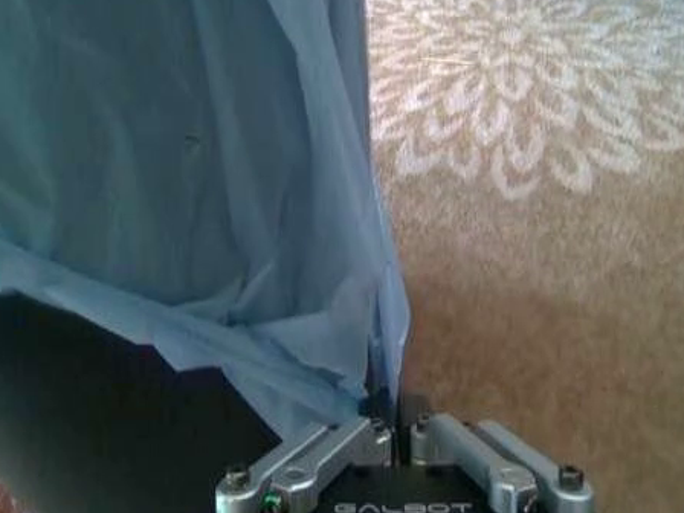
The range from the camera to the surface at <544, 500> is twelve centimetres.
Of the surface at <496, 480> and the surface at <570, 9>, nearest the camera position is the surface at <496, 480>.
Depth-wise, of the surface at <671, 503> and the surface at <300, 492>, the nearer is the surface at <300, 492>.
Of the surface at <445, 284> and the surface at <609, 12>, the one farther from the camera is the surface at <609, 12>.
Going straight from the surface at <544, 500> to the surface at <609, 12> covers fifty-nine centimetres.
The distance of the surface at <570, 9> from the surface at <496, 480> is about sixty centimetres.
